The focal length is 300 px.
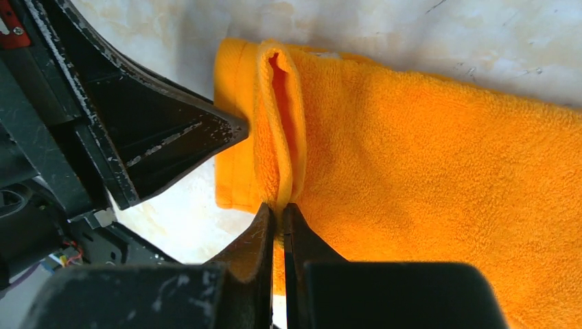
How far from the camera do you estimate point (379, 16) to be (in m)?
0.153

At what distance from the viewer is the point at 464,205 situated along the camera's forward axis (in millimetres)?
162

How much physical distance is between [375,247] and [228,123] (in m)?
0.117

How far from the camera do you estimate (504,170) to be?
0.151 m

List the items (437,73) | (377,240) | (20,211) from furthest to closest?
(20,211)
(377,240)
(437,73)

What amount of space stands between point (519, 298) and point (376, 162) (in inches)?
4.41

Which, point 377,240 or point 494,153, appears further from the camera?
point 377,240

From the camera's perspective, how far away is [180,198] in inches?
10.13

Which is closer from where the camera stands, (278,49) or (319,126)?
(278,49)

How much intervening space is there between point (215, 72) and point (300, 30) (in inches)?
2.21

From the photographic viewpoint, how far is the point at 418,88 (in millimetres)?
149

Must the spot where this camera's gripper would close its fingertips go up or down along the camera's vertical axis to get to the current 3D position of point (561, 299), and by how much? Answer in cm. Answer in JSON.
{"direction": "down", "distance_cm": 5.2}

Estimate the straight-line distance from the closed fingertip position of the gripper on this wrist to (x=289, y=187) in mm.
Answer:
18

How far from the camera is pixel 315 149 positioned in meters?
0.172

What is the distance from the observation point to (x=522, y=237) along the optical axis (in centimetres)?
15.8

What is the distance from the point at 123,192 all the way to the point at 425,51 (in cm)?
16.6

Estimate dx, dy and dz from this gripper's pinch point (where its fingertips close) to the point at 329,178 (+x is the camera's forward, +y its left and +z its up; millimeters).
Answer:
(28, -26, 13)

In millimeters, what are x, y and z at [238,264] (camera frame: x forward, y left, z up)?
(73, 13, -24)

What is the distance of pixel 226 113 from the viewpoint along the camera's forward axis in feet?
0.564

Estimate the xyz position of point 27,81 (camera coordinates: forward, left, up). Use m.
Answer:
(0.099, 0.089, 0.029)

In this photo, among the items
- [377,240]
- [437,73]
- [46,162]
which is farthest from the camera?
[377,240]

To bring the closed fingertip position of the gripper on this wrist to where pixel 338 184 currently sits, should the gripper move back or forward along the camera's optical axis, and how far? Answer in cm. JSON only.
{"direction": "forward", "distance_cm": 2.8}

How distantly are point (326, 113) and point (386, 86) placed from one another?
34mm

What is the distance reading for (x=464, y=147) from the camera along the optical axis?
0.153 m

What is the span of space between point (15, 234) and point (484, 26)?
15.97 inches

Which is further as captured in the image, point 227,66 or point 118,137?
point 227,66

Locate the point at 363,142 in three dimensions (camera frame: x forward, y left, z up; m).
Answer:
(0.167, -0.041, 0.014)
